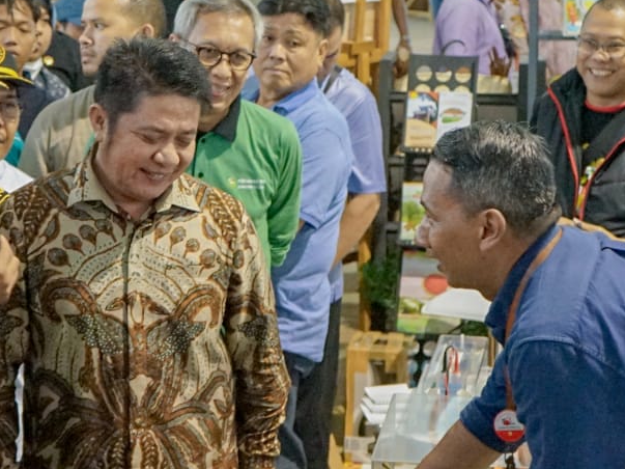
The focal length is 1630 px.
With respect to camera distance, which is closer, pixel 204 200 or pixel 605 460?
pixel 605 460

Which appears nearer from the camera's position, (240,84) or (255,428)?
(255,428)

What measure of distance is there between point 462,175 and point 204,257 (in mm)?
657

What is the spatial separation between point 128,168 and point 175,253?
0.19m

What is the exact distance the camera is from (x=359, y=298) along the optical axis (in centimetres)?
723

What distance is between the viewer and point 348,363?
616 centimetres

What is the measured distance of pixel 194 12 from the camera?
4.17 meters

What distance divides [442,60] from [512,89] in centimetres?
102

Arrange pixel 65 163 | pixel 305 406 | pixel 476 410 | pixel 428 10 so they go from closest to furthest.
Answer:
pixel 476 410, pixel 65 163, pixel 305 406, pixel 428 10

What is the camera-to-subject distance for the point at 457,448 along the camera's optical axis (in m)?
2.90

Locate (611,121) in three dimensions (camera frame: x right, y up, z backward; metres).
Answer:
(0.87, 0.33, -4.86)

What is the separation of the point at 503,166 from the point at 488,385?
0.46 metres

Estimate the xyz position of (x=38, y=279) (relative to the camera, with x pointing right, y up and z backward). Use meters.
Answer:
(-0.51, -0.08, -3.00)

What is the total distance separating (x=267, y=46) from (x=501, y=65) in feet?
12.2

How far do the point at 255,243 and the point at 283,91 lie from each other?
1611 millimetres

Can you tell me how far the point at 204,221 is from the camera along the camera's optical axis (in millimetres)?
3103

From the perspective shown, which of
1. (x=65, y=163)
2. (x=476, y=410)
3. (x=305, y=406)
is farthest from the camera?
(x=305, y=406)

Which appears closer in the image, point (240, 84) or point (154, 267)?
point (154, 267)

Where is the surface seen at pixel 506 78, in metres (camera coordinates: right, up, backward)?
(0.93, 0.75, -7.94)

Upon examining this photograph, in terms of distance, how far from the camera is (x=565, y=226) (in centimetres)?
271

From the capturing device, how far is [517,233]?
8.51 feet

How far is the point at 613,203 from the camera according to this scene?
15.6ft

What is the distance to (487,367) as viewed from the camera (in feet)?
14.2
